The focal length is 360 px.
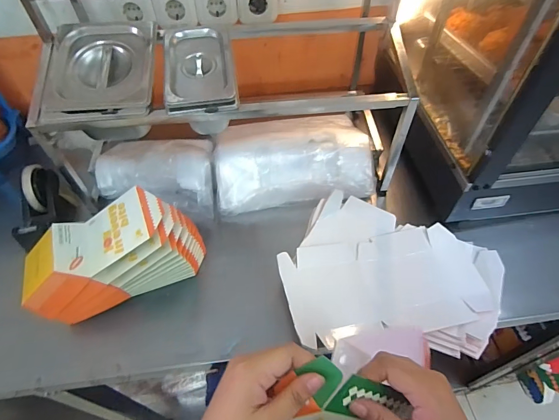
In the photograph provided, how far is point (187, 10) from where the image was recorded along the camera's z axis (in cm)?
71.6

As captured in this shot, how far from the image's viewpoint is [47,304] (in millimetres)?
514

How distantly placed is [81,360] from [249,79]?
0.689m

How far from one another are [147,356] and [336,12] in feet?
2.493

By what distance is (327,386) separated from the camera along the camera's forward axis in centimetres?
26.6

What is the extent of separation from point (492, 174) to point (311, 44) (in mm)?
527

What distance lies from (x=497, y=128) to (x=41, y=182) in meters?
0.760

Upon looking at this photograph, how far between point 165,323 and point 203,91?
1.227 ft

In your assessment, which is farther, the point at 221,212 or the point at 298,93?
the point at 298,93

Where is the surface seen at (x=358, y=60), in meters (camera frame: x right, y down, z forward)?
(0.189, -0.356, 0.850)

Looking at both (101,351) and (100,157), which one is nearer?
(101,351)

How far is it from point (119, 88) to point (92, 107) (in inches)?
1.97

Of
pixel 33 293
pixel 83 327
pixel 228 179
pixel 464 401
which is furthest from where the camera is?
pixel 464 401

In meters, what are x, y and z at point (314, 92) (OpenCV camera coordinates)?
(0.093, -0.312, 0.941)

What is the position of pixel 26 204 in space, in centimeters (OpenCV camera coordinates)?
(-45.7, -1.0, 64.1)

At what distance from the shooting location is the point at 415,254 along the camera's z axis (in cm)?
61.7

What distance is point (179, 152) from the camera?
698 millimetres

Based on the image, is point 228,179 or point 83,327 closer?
point 83,327

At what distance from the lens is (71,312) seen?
0.539m

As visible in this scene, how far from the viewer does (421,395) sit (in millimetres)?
263

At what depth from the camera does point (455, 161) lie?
0.602 m

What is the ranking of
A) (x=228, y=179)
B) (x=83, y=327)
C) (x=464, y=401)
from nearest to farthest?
(x=83, y=327) → (x=228, y=179) → (x=464, y=401)

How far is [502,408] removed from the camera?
116.7cm
